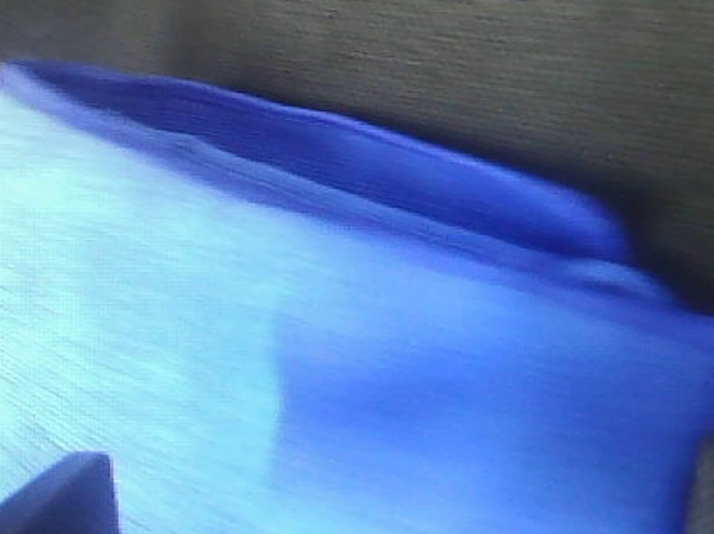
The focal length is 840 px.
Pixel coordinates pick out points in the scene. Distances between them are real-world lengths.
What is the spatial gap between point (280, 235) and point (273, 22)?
44 millimetres

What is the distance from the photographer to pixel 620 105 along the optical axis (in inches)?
4.72

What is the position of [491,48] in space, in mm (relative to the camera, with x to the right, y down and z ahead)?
(21, -34, 130)

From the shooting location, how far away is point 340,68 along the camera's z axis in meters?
0.15

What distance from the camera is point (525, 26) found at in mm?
126

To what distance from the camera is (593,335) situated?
0.12 m

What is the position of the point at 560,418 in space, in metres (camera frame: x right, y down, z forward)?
(0.029, 0.021, 0.118)

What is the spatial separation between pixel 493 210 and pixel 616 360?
3.0cm

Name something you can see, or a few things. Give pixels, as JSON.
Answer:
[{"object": "towel", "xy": [344, 418]}]

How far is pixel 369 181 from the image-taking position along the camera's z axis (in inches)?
5.40

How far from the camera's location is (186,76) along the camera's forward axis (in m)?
0.17

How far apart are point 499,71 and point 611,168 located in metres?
0.02

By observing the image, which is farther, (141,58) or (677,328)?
(141,58)

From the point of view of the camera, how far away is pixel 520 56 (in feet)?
0.42

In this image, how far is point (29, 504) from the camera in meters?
0.10

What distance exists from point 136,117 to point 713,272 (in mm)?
100

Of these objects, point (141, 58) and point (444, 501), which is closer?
point (444, 501)
